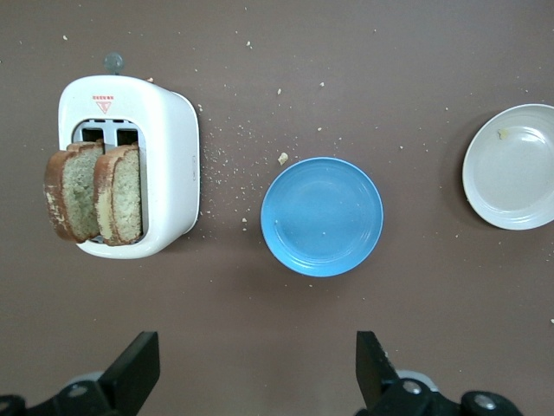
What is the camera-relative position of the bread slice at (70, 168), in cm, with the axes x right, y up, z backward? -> (-21.6, 4.4, -34.3)
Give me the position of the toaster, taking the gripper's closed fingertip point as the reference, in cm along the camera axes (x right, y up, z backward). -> (-17.7, 18.0, -21.8)
